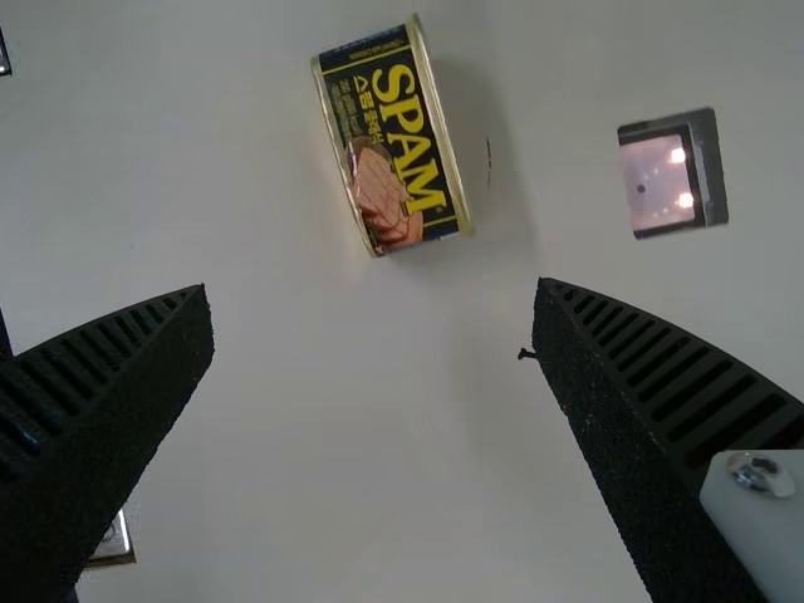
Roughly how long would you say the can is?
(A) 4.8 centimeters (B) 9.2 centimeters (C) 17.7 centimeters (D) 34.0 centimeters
(B) 9.2 centimeters

